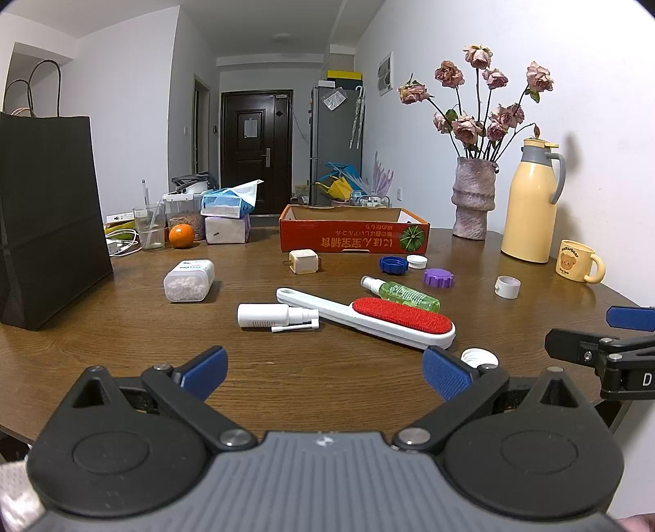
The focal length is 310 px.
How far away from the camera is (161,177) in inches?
99.90

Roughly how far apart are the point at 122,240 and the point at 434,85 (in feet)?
5.58

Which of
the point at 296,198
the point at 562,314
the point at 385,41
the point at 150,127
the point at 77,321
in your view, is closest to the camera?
the point at 77,321

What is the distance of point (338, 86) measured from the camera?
9.636 feet

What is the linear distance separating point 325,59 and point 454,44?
11.156ft

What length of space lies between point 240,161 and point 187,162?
61.30 inches

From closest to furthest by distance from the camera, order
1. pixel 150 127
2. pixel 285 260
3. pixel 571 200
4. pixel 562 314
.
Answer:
pixel 562 314
pixel 285 260
pixel 571 200
pixel 150 127

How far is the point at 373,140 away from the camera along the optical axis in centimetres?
275.1

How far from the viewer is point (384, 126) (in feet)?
7.80

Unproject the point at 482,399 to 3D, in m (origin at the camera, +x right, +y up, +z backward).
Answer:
(0.044, -0.036, -0.073)

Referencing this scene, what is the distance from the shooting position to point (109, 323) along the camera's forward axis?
1.135 ft

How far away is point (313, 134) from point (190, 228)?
2734 mm

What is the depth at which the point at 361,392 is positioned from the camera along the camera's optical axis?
0.27 metres

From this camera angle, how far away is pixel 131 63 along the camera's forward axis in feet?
6.66

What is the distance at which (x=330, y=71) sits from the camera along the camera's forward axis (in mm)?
2956

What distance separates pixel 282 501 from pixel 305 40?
15.272 ft

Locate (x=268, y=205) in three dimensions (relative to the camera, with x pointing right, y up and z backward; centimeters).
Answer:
(-95.9, 111.7, -492.7)

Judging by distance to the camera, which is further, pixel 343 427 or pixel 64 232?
pixel 64 232

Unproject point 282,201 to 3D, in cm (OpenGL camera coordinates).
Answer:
(-73.0, 117.9, -494.9)

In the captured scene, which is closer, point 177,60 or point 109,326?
point 109,326

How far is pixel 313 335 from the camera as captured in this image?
0.35 m

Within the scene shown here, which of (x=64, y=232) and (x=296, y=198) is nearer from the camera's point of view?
(x=64, y=232)

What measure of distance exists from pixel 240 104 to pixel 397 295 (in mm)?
4951
